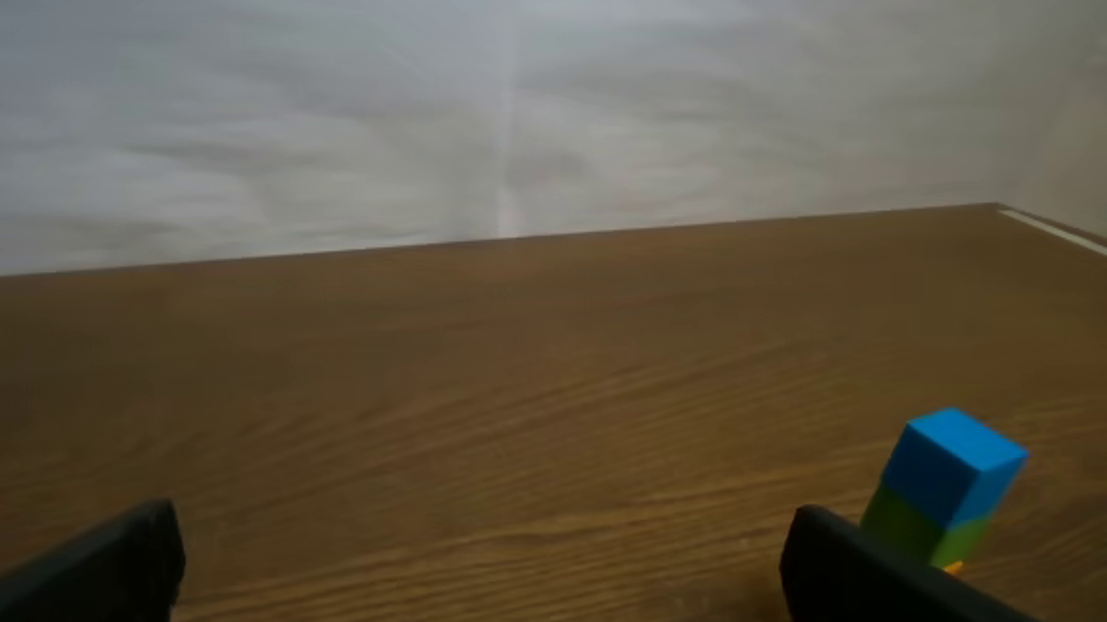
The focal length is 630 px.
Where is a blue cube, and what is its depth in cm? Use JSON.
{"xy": [953, 460], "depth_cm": 21.7}
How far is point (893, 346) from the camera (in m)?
0.528
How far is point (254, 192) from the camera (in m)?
0.591
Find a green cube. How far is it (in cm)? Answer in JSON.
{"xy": [918, 530], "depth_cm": 23.5}
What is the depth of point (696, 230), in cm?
75.4
